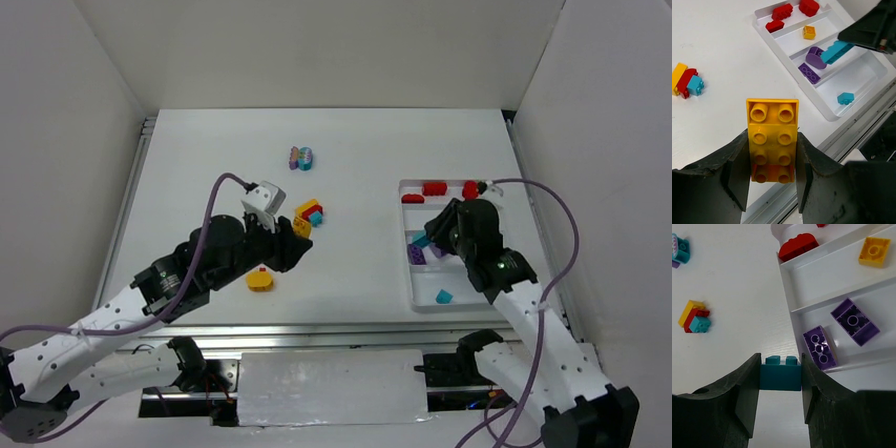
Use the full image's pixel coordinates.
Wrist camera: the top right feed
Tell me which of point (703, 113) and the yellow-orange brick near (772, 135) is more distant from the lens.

Point (703, 113)

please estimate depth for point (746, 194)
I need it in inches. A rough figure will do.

~4 in

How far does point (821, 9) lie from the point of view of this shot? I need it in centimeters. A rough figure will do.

~62 cm

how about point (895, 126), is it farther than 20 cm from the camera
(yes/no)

Yes

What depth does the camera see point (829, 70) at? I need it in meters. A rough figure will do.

~0.54 m

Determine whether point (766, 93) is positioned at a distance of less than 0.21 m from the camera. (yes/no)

No

